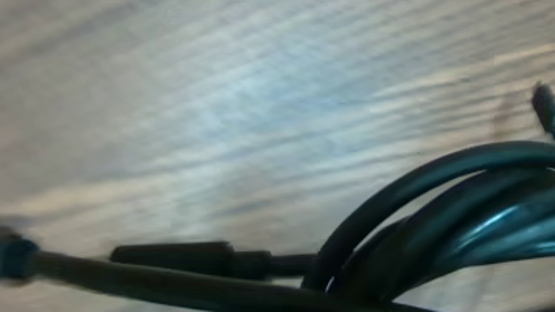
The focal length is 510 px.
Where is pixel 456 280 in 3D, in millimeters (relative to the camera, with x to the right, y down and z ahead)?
(105, 72, 284)

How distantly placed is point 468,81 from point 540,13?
6.1cm

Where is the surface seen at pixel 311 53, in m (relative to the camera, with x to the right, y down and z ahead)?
(0.020, -0.058, 0.289)

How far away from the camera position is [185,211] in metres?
0.28

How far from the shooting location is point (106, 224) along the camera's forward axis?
0.28 meters

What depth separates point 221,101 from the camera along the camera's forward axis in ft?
0.94

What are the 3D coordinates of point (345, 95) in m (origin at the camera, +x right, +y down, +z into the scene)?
(0.040, -0.034, 0.288)

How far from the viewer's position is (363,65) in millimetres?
289

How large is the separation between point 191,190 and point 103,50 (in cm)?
9.0

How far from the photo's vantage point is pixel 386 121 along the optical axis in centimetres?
28.8

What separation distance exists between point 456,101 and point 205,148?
5.75 inches

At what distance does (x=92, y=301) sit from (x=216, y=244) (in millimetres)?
74

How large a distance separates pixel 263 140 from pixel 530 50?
0.546 ft

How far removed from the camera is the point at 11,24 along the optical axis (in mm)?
289

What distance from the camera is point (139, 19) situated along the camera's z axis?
0.949 feet

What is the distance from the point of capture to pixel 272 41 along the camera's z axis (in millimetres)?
289

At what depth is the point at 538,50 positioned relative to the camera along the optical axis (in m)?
0.29

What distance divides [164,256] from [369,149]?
130 mm
